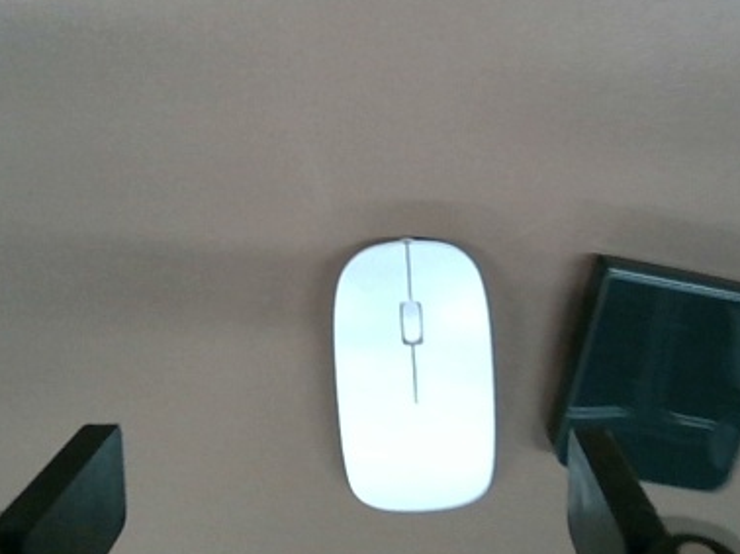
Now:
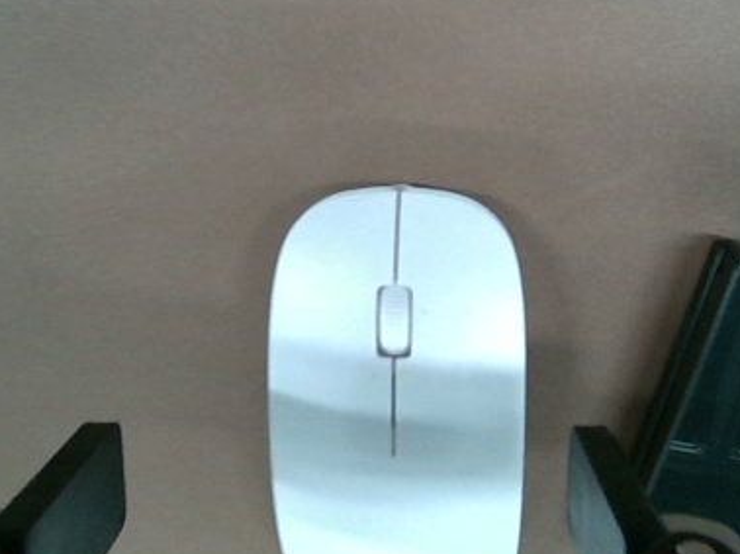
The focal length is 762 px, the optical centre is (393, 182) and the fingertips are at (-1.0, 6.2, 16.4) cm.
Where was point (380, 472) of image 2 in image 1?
[408, 416]
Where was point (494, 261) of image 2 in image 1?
[469, 282]
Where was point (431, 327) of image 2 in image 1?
[434, 325]
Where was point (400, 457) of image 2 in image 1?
[420, 405]
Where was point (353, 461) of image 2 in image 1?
[392, 410]
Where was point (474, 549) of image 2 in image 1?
[467, 459]
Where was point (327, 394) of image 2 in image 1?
[374, 371]
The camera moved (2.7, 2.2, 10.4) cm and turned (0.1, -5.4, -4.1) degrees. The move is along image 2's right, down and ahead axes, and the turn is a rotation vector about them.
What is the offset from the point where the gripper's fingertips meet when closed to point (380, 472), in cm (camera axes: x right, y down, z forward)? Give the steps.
In image 1: (408, 416)
Lens distortion: small
With the camera's turn undone = (408, 416) rotated by (-0.1, 5.4, 4.1) degrees = (463, 422)
Shift in x = 463 - 380 = 83 px
Pixels from centre = 463 - 393 = 70 px
Depth = (focal length * move right - pixels from centre * move ahead) / shift = (762 * 2.7 - 70 * 10.4) / 83 = (2057.4 - 728) / 83 = 1329.4 / 83 = 16.0 cm
Right of the camera = (x - centre x) * depth / focal length = (380 - 393) * 16.0 / 762 = -0.3 cm
Down from the camera = (y - centre y) * depth / focal length = (472 - 182) * 16.0 / 762 = 6.1 cm
Offset = (right, down, depth) - fingertips = (-0.3, 6.1, 16.0) - (-1.0, 6.2, 16.4) = (0.7, -0.1, -0.4) cm
Would closing now pinch that exact spot? yes
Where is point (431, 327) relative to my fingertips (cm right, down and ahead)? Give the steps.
In image 1: (434, 325)
Lens distortion: small
With the camera's turn undone = (434, 325) rotated by (-0.1, 5.4, 4.1) degrees = (496, 333)
Shift in x = 496 - 431 = 65 px
Pixels from centre = 496 - 393 = 103 px
Depth = (focal length * move right - pixels from centre * move ahead) / shift = (762 * 2.7 - 103 * 10.4) / 65 = (2057.4 - 1071.2) / 65 = 986.2 / 65 = 15.2 cm
Right of the camera = (x - centre x) * depth / focal length = (431 - 393) * 15.2 / 762 = 0.8 cm
Down from the camera = (y - centre y) * depth / focal length = (327 - 182) * 15.2 / 762 = 2.9 cm
Offset = (right, down, depth) - fingertips = (0.8, 2.9, 15.2) - (-1.0, 6.2, 16.4) = (1.8, -3.3, -1.2) cm
Would closing now pinch that exact spot? no
